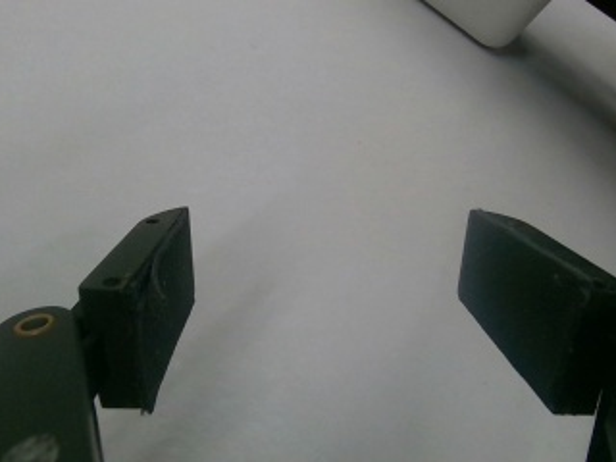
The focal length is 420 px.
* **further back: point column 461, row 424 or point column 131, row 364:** point column 461, row 424
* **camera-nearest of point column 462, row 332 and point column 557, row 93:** point column 462, row 332
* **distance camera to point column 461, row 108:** 0.282 m
